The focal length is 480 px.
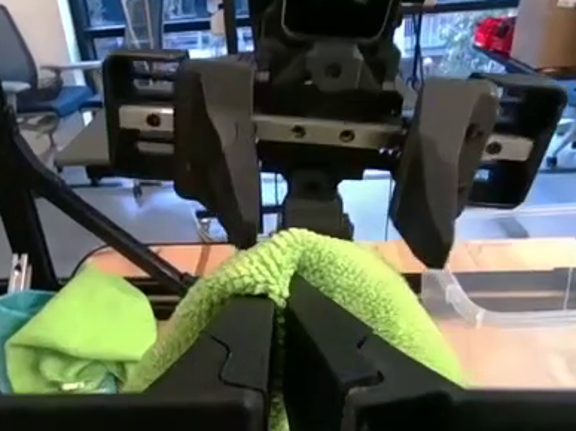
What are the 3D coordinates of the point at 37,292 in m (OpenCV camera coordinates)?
(-0.318, 0.098, 0.580)

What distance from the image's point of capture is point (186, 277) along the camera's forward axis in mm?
615

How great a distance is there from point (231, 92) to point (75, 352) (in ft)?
1.436

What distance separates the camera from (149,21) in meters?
2.687

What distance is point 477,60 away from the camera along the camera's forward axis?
3.428m

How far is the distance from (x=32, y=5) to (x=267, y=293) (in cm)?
373.3

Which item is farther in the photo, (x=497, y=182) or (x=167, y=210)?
(x=167, y=210)

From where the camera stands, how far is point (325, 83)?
0.665 feet

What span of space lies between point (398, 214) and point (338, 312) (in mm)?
84

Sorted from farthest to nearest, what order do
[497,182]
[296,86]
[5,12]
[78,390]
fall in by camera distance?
[5,12]
[78,390]
[497,182]
[296,86]

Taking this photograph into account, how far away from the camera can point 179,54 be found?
186mm

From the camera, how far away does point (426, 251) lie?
14.3 centimetres

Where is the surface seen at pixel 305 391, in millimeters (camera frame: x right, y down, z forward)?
(3, 28, 78)

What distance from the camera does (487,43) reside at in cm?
257.7

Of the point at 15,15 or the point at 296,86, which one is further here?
the point at 15,15

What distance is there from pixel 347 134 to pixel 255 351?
15.2 centimetres

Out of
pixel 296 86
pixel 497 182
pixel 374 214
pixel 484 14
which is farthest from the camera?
pixel 484 14

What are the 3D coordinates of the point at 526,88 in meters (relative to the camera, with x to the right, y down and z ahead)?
(0.094, -0.051, 0.202)

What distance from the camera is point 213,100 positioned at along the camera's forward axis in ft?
0.542

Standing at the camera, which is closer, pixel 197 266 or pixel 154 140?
pixel 154 140

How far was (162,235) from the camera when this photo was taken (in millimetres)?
2509

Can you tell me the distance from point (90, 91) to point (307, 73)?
327.6cm

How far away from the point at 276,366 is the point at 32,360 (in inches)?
20.26
